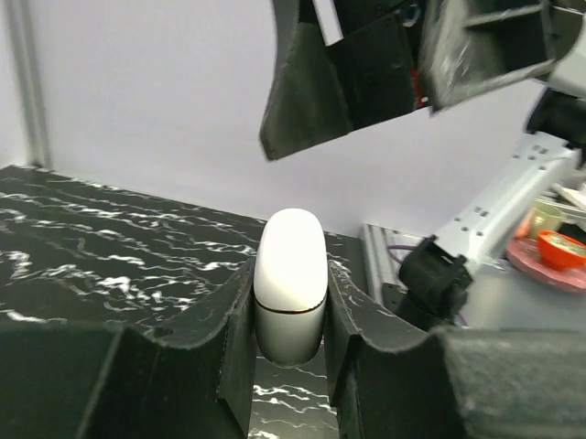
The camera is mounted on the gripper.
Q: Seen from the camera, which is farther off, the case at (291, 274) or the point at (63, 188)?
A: the point at (63, 188)
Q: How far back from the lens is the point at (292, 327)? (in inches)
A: 4.1 in
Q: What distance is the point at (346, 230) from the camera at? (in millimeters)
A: 826 mm
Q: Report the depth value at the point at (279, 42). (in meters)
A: 0.179 m
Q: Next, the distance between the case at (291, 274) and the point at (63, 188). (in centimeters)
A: 73.5 cm
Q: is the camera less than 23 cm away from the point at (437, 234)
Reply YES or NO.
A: NO
